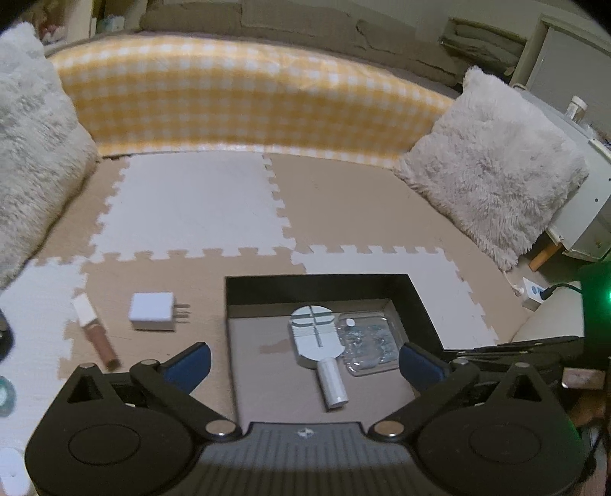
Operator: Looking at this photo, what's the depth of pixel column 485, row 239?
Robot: The camera is 51.6 centimeters from pixel column 485, row 239.
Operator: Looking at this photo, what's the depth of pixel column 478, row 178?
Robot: The camera is 48.3 centimeters from pixel column 478, row 178.
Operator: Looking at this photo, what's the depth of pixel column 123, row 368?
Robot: The camera is 23.5 centimeters from pixel column 123, row 368.
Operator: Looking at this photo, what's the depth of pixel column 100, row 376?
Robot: The camera is 7.5 centimeters from pixel column 100, row 376.
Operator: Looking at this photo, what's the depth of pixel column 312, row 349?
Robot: The camera is 28.0 centimeters from pixel column 312, row 349.
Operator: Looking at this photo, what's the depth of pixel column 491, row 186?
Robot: The camera is 46.7 centimeters from pixel column 491, row 186.
